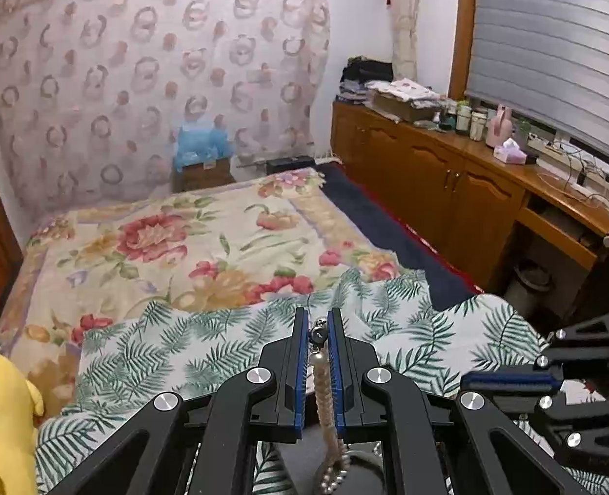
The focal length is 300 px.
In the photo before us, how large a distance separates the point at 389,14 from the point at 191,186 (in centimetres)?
192.6

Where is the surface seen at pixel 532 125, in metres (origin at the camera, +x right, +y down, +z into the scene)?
(1.272, -0.686, 1.220)

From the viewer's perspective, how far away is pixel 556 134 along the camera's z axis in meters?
1.110

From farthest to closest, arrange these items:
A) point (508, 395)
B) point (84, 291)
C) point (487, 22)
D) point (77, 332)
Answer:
point (487, 22)
point (84, 291)
point (77, 332)
point (508, 395)

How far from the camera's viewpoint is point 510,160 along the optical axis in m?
1.104

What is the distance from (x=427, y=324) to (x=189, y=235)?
2.834 ft

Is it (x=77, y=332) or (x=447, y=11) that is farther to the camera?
(x=447, y=11)

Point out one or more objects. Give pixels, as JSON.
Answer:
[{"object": "pearl necklace", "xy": [326, 394]}, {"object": "metal ring", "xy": [351, 486]}]

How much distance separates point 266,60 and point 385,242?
1461mm

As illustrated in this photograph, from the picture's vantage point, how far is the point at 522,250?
1.270 m

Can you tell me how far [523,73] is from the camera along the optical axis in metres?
1.129

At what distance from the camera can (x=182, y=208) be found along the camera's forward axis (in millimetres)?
1124

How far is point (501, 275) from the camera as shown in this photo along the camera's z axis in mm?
1291

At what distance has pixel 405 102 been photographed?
1446mm

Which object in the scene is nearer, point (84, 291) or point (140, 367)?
point (140, 367)

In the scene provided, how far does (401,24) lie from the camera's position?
1.539 meters

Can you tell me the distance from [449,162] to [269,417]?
1.525 metres

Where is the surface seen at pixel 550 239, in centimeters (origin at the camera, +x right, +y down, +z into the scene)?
(99.9, -2.8, 92.4)
